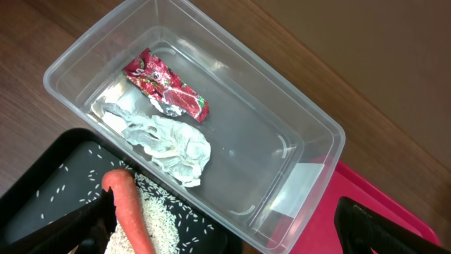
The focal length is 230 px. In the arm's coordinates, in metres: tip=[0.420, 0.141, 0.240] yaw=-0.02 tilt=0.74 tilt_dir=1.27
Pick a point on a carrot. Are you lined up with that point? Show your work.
Carrot: at (118, 178)
Going straight down, the gripper lands at: (188, 194)
Offset right in the image: about -0.083 m
Offset up in the image: about 0.016 m
Image right, in the arm's axes = (cos(yaw), sin(yaw)) = (cos(-0.02), sin(-0.02)) = (1.000, -0.020)
Image up, in the arm's axes = (-sin(yaw), cos(yaw)) = (0.020, 1.000)
Move = offset right * image right + offset up * image up = -0.083 * (1.000, -0.020) + 0.016 * (0.020, 1.000) = (-0.083, 0.018) m
New position = tip + move = (0.420, 0.141) + (-0.083, 0.018) = (0.337, 0.159) m
Distance to move = sqrt((-0.083)^2 + 0.018^2) = 0.085 m
Lined up (within 0.02 m)? 0.085 >= 0.02, so no
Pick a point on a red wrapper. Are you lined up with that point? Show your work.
Red wrapper: at (148, 71)
Going straight down, the gripper lands at: (188, 194)
Offset right in the image: about -0.063 m
Offset up in the image: about 0.175 m
Image right, in the arm's axes = (cos(yaw), sin(yaw)) = (cos(-0.02), sin(-0.02)) = (1.000, -0.020)
Image up, in the arm's axes = (-sin(yaw), cos(yaw)) = (0.020, 1.000)
Move = offset right * image right + offset up * image up = -0.063 * (1.000, -0.020) + 0.175 * (0.020, 1.000) = (-0.059, 0.176) m
New position = tip + move = (0.420, 0.141) + (-0.059, 0.176) = (0.361, 0.317) m
Distance to move = sqrt((-0.059)^2 + 0.176^2) = 0.186 m
Lined up (within 0.02 m)? 0.186 >= 0.02, so no
